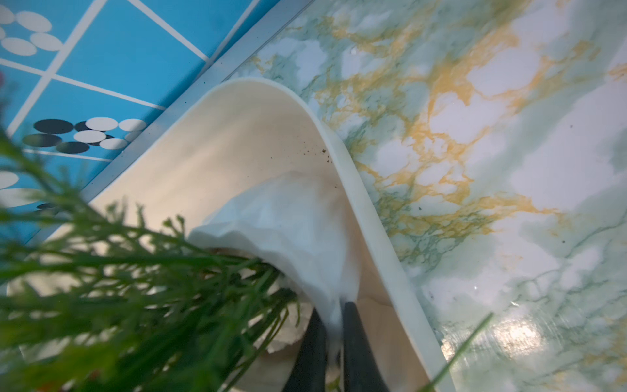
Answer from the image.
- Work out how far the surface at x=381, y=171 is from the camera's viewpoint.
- 169 millimeters
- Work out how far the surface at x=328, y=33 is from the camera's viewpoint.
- 172 millimeters
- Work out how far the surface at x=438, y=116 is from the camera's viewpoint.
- 155 millimeters
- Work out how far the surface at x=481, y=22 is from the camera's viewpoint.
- 143 millimeters
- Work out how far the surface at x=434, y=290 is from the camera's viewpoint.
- 166 millimeters
